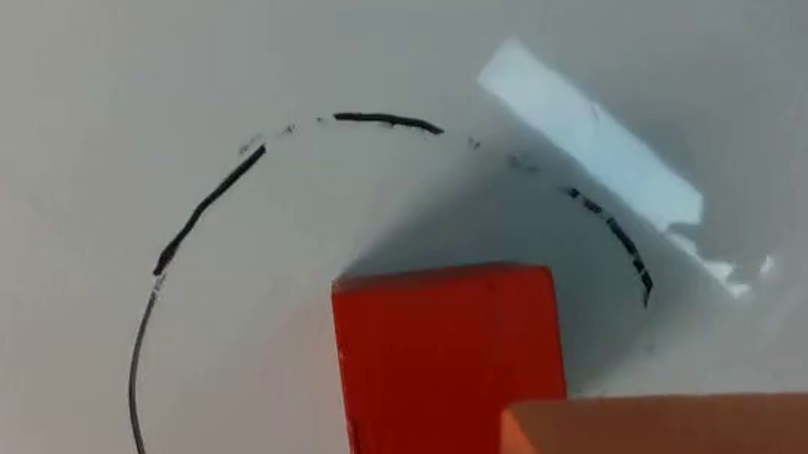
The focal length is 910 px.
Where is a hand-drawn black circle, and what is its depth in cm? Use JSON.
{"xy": [386, 119], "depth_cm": 24.7}
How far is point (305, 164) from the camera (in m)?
0.247
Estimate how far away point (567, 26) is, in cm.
24.9
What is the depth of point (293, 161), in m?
0.247
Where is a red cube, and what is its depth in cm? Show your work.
Pixel: (442, 347)
Edge pixels: (344, 396), (562, 370)
Apparent size = √((562 - 344)² + (396 - 370)²) = 220 px
Real size ≈ 4.7 cm
Distance = focal length × real size / apparent size = 910 × 4.7 / 220 = 19.4 cm
